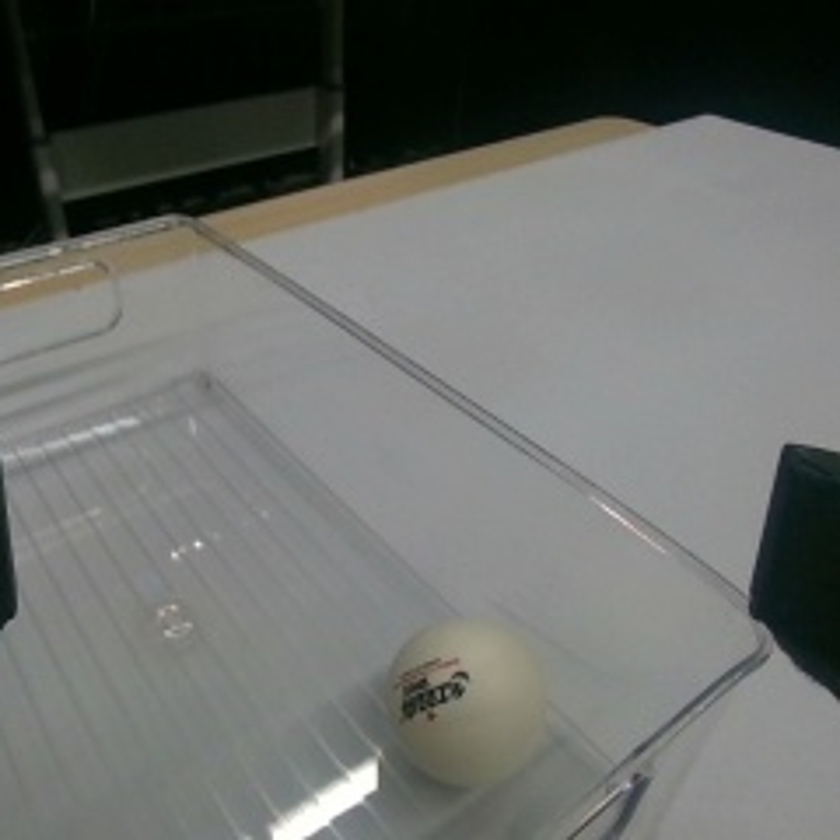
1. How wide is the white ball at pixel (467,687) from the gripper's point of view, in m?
Approximately 0.037 meters.
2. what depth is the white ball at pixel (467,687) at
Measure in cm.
The camera is 17.8 centimeters from the white ball at pixel (467,687).
